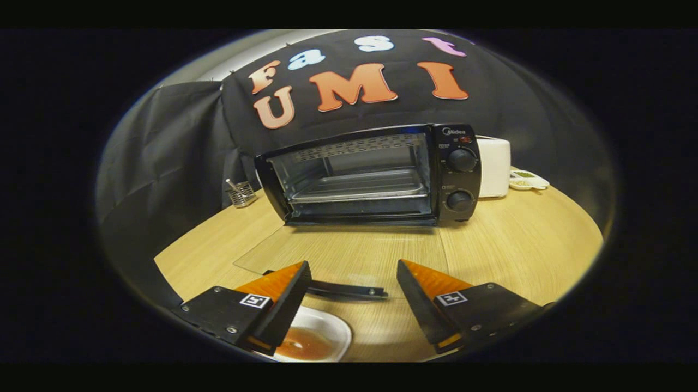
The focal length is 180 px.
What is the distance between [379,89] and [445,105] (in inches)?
11.35

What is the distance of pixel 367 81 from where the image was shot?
1.958 feet

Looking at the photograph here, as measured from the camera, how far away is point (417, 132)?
0.21 meters

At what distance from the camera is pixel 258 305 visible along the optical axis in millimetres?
67

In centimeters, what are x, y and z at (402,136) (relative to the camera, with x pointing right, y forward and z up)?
(6.8, 22.9, 10.8)

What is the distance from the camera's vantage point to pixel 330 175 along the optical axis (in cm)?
51.3

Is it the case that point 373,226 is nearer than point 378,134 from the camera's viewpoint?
No

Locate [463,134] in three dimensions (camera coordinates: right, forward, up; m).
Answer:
(0.148, 0.189, 0.107)

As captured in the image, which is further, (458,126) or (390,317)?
(458,126)

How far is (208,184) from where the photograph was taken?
0.84 meters

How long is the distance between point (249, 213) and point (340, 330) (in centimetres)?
56.1

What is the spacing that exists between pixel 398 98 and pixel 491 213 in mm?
628

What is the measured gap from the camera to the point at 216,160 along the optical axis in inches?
34.58

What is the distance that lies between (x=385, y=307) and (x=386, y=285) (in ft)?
0.12

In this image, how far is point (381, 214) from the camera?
30.0 centimetres

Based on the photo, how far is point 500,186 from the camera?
0.30 meters

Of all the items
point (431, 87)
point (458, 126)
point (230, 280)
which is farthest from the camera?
point (431, 87)

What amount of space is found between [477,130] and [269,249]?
2.892 ft

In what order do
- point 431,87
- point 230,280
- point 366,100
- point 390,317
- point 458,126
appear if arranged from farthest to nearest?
point 366,100, point 431,87, point 230,280, point 458,126, point 390,317

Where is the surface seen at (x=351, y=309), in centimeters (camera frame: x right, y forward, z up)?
(-0.2, 16.6, -13.6)

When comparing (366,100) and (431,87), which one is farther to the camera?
(366,100)

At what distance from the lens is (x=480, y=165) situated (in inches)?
7.84

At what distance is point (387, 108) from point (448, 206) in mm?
623
